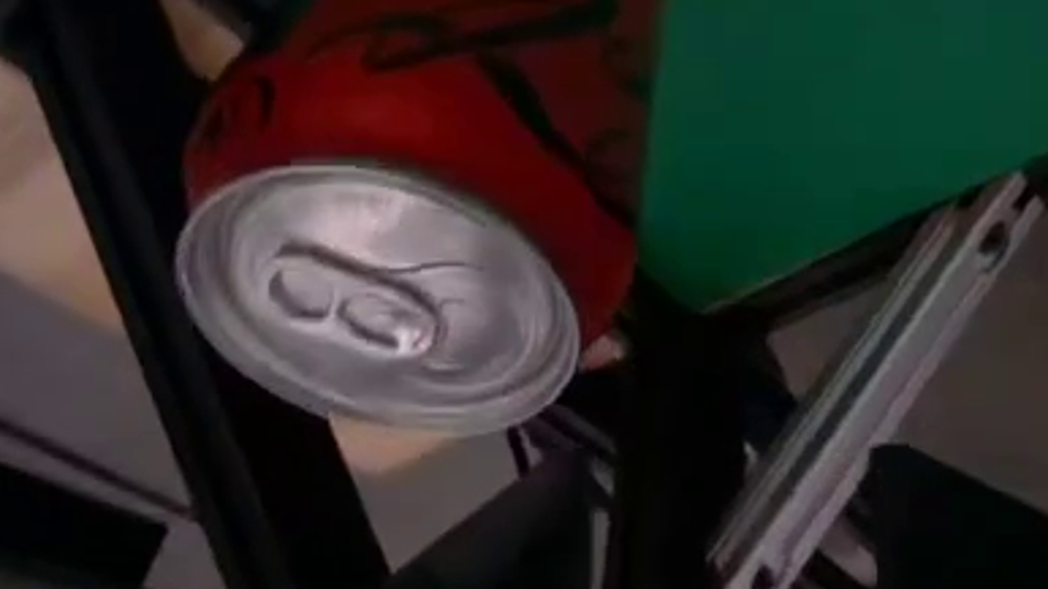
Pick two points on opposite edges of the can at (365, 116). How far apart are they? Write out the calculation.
Physical size ~ 5.9 cm
Edges: (207, 100), (642, 145)
Apparent size = sqrt((642 - 207)**2 + (145 - 100)**2) = 437 px
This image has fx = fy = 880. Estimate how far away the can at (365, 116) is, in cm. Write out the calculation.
Distance from the camera = focal length * physical size / apparent size = 880 * 5.9 / 437 = 11.9 cm
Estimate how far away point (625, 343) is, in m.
0.293
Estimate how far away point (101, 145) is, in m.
0.157
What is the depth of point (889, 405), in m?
0.241
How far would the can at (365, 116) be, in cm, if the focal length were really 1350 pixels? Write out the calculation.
Distance from the camera = focal length * physical size / apparent size = 1350 * 5.9 / 437 = 18.2 cm
